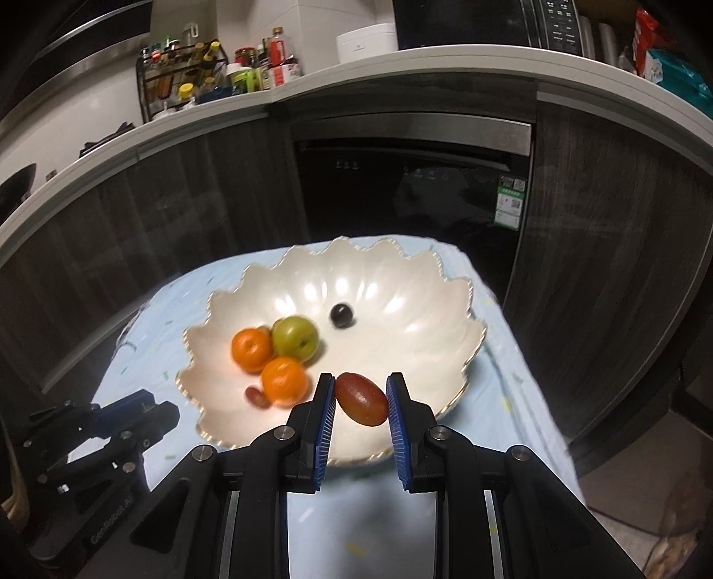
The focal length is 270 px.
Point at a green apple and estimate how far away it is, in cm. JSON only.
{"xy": [295, 336], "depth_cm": 25.2}
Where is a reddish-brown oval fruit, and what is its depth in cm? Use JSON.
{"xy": [357, 394], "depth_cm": 10.6}
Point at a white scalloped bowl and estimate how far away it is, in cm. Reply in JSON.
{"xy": [414, 324], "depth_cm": 28.5}
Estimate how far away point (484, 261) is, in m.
0.447
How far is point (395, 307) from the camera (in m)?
0.308
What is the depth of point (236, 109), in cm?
48.0
